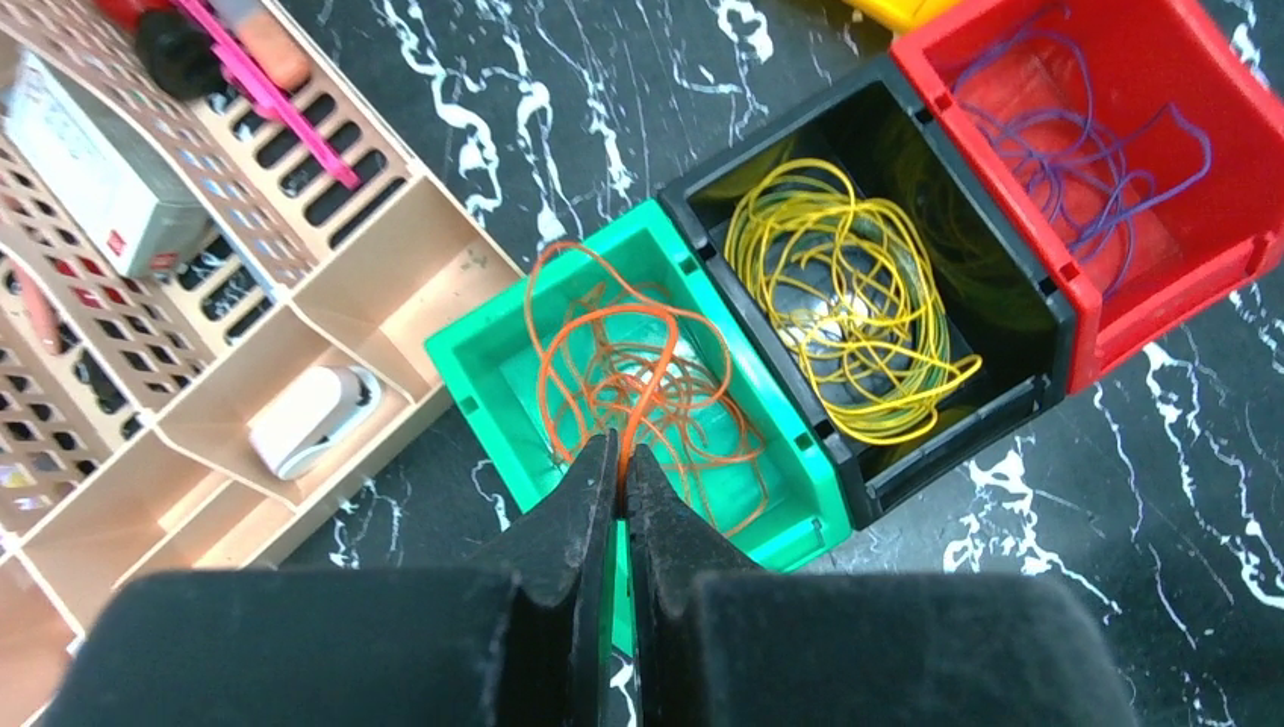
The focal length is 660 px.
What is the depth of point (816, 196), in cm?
33.1
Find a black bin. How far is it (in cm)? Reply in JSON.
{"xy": [862, 124], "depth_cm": 31.0}
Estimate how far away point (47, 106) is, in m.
0.34
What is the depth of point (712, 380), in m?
0.34
